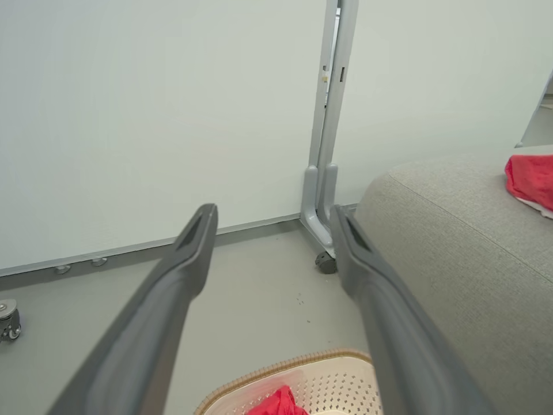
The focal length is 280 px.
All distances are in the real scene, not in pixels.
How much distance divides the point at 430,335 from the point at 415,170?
59.0 centimetres

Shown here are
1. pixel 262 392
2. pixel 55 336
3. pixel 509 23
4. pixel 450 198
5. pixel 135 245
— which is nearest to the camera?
pixel 262 392

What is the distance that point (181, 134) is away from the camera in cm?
66.1

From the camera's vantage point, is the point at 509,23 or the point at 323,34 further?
the point at 509,23

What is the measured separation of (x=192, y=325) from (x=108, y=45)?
0.61 meters

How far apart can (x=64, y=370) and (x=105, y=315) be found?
13.8 centimetres

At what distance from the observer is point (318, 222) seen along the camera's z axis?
2.883ft

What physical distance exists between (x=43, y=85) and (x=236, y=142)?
1.340 feet

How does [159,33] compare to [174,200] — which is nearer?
[159,33]

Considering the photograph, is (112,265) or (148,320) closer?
(148,320)

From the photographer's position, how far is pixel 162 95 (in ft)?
2.00

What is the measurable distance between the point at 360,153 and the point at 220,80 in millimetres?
480

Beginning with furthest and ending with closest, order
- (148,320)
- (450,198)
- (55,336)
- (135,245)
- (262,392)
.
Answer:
1. (135,245)
2. (55,336)
3. (450,198)
4. (262,392)
5. (148,320)

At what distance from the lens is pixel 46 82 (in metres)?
0.51

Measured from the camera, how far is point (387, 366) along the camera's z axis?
67mm

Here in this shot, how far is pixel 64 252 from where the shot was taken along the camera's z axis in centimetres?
68.1

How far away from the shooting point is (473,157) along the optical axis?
631 mm

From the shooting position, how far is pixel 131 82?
57.2cm

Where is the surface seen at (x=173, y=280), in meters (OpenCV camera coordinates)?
(-0.029, 0.021, 0.078)

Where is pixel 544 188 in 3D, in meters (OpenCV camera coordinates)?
(0.396, -0.029, 0.416)

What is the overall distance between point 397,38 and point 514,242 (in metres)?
0.61

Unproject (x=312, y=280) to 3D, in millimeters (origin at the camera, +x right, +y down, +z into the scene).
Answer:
(102, 207, 795)

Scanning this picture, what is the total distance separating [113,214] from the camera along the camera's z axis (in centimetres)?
68.6
